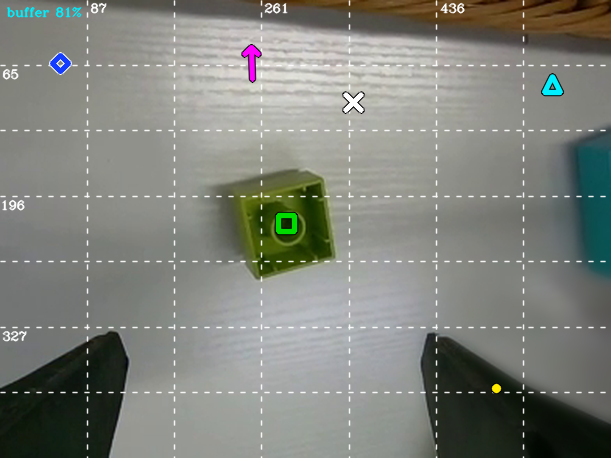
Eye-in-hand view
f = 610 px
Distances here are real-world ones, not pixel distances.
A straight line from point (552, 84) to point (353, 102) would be nine centimetres long.
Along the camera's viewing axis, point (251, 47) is twenty-two centimetres out.
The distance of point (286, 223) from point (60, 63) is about nine centimetres.
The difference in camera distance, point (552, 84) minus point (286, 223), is four centimetres.
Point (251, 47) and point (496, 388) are sixteen centimetres apart.
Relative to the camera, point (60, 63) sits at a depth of twenty centimetres.
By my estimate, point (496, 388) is ten centimetres from the camera.
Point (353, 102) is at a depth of twenty-four centimetres.
